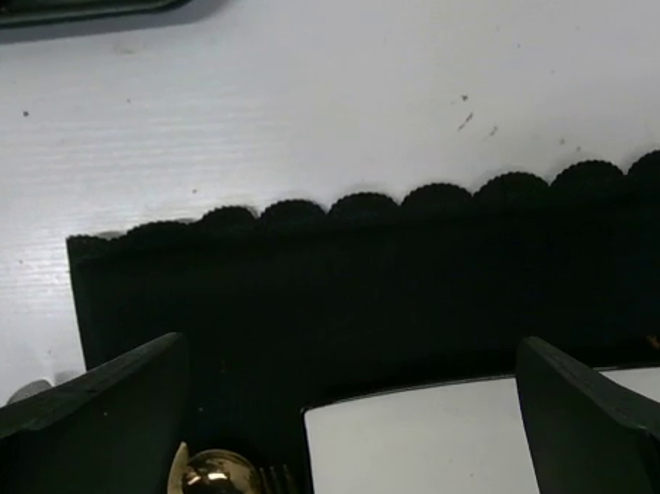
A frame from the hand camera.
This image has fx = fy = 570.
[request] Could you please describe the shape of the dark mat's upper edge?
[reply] The upper edge has a row of rounded scallops.
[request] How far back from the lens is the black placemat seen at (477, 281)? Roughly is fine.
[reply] 0.27 metres
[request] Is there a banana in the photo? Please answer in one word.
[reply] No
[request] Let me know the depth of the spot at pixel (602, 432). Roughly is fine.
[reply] 0.09 metres
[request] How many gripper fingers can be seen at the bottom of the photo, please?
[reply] There are two gripper fingers in view.
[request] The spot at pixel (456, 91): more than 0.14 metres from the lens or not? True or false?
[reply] True
